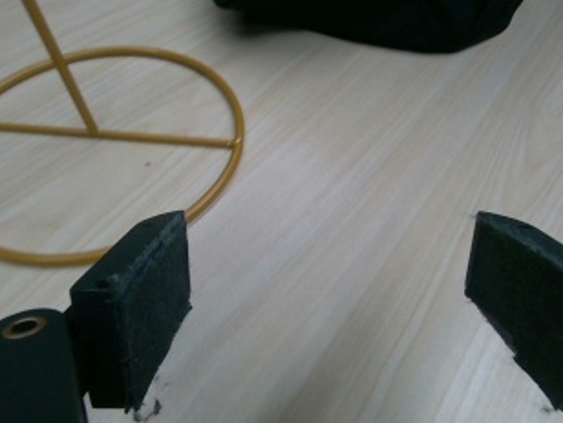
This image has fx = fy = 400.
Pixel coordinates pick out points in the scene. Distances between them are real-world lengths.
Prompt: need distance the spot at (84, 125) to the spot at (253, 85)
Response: 10 centimeters

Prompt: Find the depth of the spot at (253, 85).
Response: 25 centimeters

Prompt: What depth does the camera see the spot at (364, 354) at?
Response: 16 centimeters

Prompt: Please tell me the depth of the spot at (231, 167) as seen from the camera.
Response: 21 centimeters

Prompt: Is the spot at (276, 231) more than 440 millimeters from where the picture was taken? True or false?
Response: false

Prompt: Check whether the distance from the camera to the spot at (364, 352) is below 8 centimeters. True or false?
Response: false

